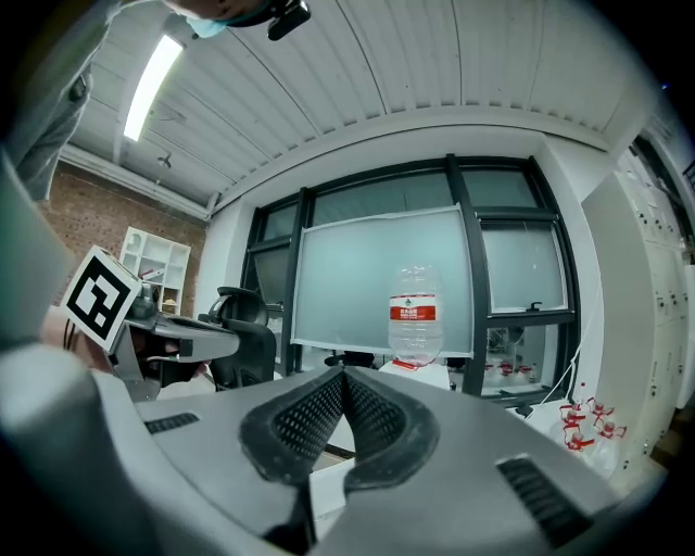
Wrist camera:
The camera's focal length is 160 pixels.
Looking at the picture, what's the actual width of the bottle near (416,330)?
Approximately 202 millimetres.

